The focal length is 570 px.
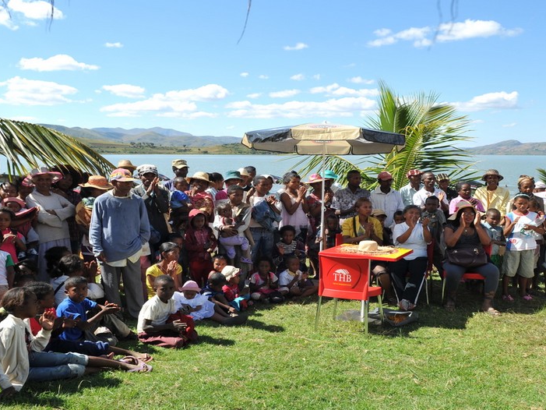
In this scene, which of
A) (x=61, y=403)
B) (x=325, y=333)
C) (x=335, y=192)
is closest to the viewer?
(x=61, y=403)

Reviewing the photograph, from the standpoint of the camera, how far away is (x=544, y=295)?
8062mm

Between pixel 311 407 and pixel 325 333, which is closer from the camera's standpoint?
pixel 311 407

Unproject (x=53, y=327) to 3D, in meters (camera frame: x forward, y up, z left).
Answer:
(4.78, -1.01, 1.80)

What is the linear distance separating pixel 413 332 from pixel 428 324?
431 millimetres

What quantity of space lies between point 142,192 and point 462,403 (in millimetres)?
4685

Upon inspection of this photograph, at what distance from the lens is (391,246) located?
765cm

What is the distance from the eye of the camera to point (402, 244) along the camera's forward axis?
772cm

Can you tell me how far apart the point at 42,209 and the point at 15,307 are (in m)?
2.39

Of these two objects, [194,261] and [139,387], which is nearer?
[139,387]

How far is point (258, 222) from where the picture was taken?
319 inches

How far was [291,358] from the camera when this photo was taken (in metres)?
5.42

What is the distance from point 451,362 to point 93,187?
4433 mm

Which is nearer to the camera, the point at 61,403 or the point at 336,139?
the point at 61,403

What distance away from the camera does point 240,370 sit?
5.05 metres

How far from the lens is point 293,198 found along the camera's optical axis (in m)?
8.52

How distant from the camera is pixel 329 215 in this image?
8.58 m

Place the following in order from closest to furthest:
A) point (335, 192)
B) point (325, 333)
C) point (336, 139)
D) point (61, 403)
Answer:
point (61, 403) → point (325, 333) → point (336, 139) → point (335, 192)

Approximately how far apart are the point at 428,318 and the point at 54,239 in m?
4.59

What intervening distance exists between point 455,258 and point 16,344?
17.8ft

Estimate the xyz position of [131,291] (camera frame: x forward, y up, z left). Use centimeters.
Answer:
(665, -100, 163)

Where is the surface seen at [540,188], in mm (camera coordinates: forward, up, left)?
(9842, 297, -4755)
